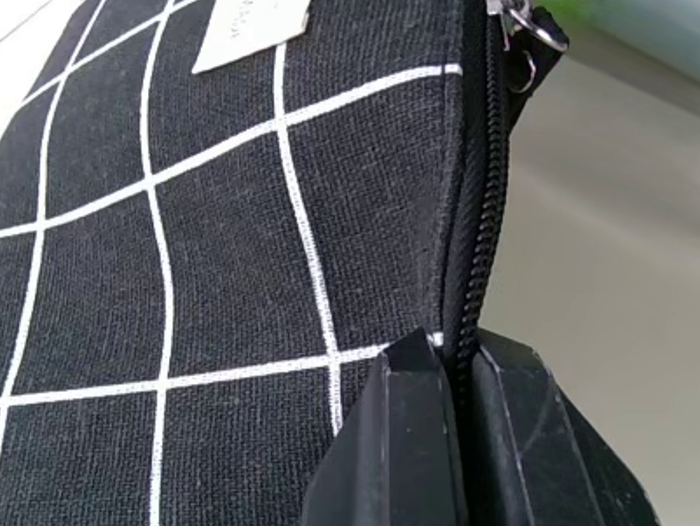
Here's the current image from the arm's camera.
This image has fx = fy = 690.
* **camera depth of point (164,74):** 16.8 centimetres
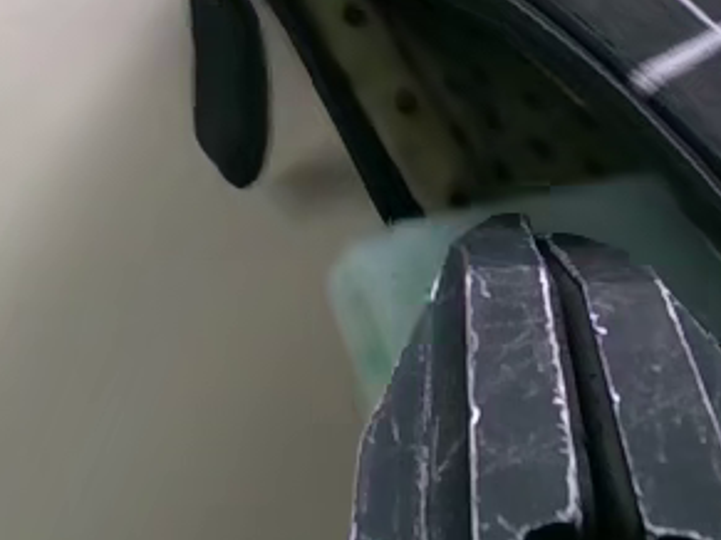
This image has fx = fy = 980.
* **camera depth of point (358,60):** 13.3 centimetres
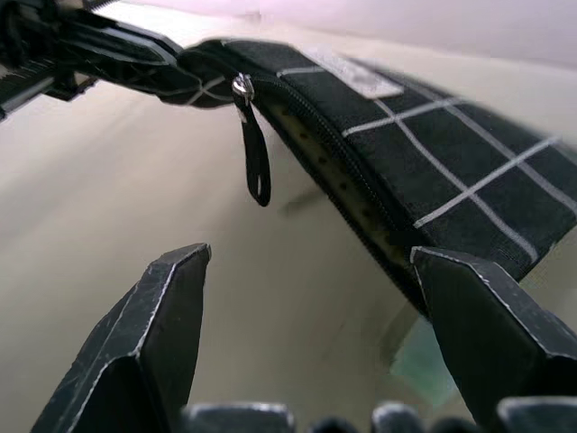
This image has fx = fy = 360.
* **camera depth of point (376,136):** 15.1 centimetres
